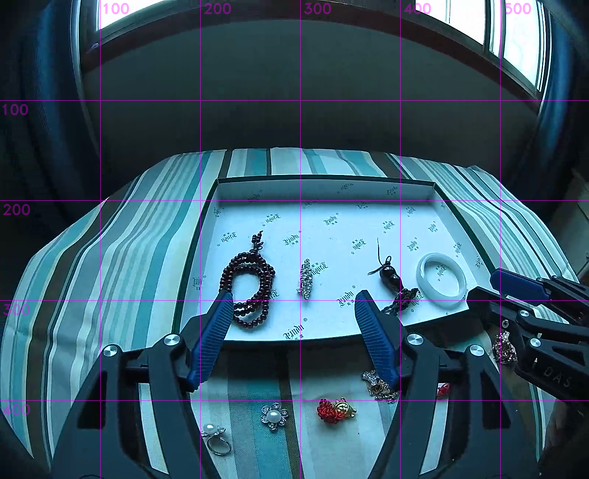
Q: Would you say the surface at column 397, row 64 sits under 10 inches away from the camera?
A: no
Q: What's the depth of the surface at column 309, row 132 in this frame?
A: 25.4 inches
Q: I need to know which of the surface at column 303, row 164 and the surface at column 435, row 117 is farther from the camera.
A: the surface at column 435, row 117
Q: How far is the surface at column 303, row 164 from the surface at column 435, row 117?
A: 24.1 inches
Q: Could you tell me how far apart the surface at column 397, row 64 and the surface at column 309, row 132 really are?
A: 14.5 inches
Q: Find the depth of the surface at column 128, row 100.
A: 18.2 inches
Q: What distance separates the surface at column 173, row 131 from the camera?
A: 22.8 inches
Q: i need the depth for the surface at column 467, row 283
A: 8.3 inches
